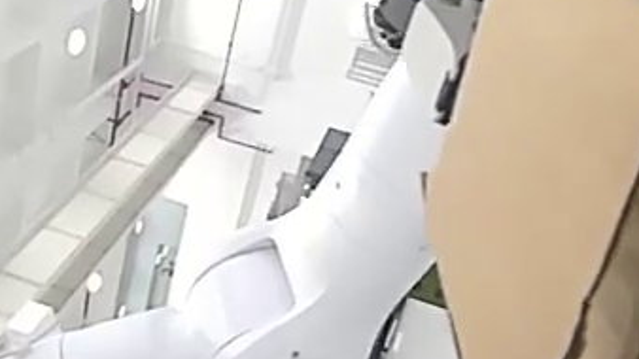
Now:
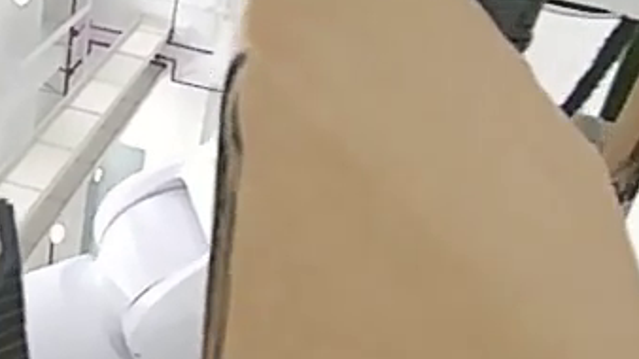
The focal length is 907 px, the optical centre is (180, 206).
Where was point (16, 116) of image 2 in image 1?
[62, 162]
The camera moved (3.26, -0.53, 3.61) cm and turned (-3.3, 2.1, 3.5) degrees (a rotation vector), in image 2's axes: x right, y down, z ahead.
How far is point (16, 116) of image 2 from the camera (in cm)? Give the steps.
Match in image 1: (62, 162)
Lens distortion: small
With the camera's turn undone = (62, 162) rotated by (3.3, -2.1, -3.5) degrees = (23, 117)
Disparity in x = 23 - 16 = 7 px, too small to triangulate
Depth by eye ~ 671.0 cm
